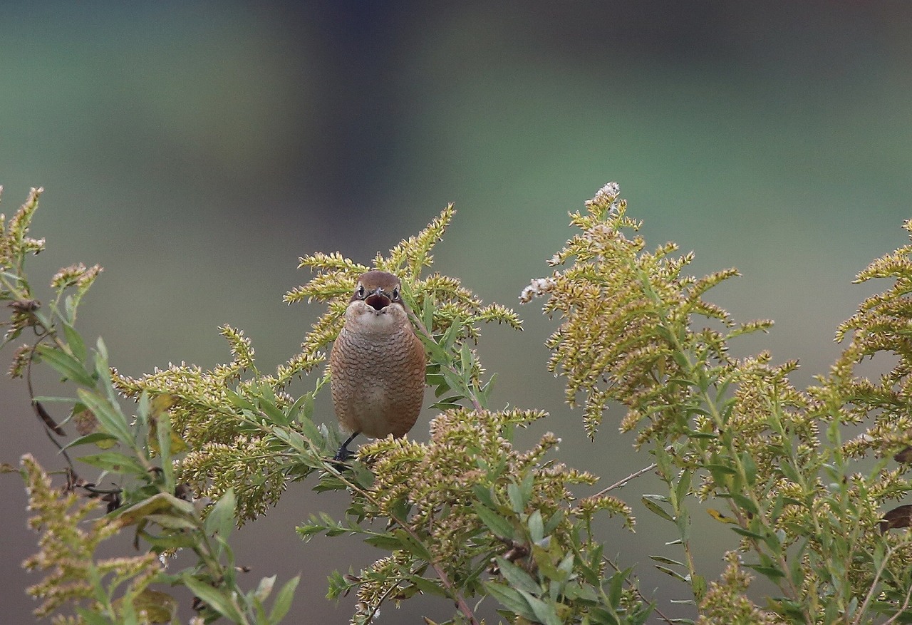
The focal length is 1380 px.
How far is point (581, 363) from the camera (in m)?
0.813
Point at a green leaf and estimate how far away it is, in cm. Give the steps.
Position in the image: (153, 509)
Opposite edges: (113, 517), (192, 504)
Span in the image = sqrt((192 - 113)**2 + (517 - 504)**2) = 80 px
Physical span ~ 4.2 cm
Distance = focal length * physical span / span in the image = 1380 * 4.2 / 80 = 72.5 cm
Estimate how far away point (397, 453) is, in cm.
81.5
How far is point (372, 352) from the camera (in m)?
1.290
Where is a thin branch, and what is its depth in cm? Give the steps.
Position in the image: (625, 480)
Opposite edges: (592, 495), (657, 465)
Span in the image = sqrt((657 - 592)**2 + (495 - 465)**2) = 72 px
Physical span ~ 4.9 cm
Distance = focal length * physical span / span in the image = 1380 * 4.9 / 72 = 93.9 cm
